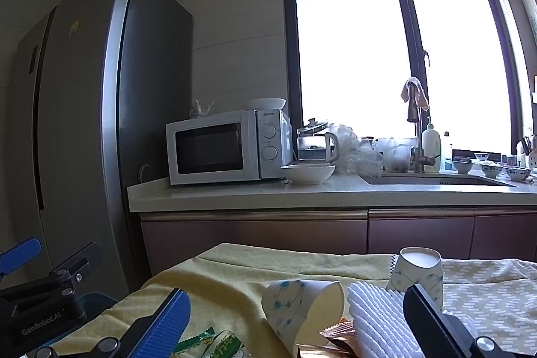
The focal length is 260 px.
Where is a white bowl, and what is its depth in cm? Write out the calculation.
Position in the image: (301, 174)
Edges: (284, 174), (331, 174)
Size in the image = 331 - 284 = 47 px
True size ≈ 15.5 cm
Distance from the camera = focal length × true size / size in the image = 260 × 15.5 / 47 = 85.7 cm
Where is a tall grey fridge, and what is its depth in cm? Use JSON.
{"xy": [101, 74], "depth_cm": 56.5}
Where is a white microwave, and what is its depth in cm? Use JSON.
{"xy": [242, 145], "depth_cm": 85.5}
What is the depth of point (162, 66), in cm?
88.5
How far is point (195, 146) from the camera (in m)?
0.90
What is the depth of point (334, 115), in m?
1.27
